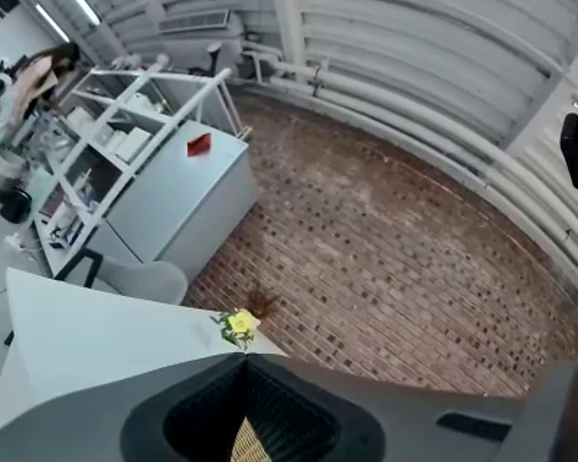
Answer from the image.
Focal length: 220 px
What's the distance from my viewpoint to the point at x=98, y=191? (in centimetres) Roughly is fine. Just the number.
132
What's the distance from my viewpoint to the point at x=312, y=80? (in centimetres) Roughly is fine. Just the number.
179
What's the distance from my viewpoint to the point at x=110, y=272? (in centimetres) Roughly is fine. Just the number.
79
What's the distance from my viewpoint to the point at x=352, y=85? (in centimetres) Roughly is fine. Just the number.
152
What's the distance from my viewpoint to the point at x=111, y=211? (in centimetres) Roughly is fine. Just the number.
107
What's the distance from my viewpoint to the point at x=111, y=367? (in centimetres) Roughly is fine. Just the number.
22
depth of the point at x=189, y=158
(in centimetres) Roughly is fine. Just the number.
115
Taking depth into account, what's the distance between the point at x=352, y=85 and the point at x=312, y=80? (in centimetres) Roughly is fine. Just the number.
45
